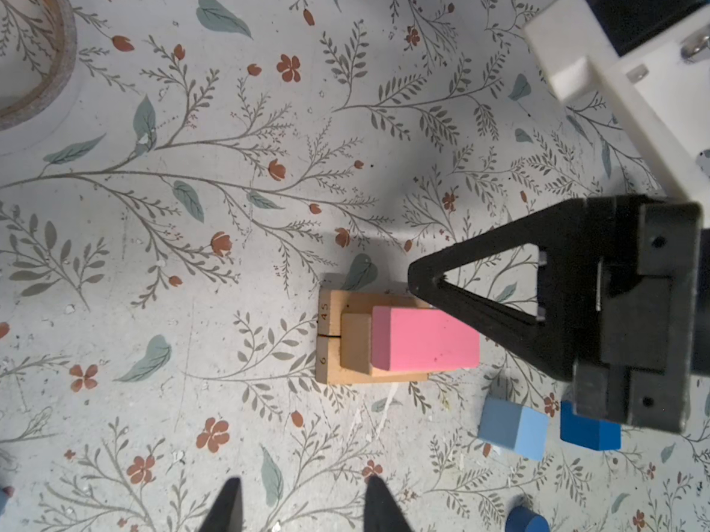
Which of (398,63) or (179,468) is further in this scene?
(398,63)

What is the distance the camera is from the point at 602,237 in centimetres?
15.9

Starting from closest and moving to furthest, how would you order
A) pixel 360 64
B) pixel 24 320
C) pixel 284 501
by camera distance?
pixel 24 320 < pixel 284 501 < pixel 360 64

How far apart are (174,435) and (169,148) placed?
13.7 cm

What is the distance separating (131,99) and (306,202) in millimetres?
106

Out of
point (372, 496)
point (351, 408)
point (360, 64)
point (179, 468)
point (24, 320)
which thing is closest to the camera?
point (372, 496)

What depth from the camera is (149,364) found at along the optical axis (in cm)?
18.7

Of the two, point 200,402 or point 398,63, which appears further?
point 398,63

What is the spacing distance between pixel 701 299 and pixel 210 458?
0.685ft

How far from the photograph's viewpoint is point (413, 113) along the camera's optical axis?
29.7 cm

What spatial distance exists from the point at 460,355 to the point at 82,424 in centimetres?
18.6

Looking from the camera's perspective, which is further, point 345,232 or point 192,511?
point 345,232

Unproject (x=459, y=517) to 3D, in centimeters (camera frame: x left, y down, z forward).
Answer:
(-7.0, 16.3, 29.1)

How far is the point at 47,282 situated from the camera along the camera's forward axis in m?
0.165

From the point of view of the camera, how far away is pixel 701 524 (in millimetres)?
475

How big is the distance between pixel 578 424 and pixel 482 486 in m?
0.101

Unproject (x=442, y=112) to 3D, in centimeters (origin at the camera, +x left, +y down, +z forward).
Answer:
(-6.3, -10.6, 31.4)

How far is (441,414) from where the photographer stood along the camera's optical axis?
28.9cm

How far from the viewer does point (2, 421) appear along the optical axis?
153 millimetres

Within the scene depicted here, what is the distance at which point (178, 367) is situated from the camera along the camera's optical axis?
19.4 cm

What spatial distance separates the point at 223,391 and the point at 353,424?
85 millimetres

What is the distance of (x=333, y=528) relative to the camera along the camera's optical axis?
0.776 feet

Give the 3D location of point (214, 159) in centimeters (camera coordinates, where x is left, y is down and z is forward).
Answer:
(7.7, -5.4, 21.3)
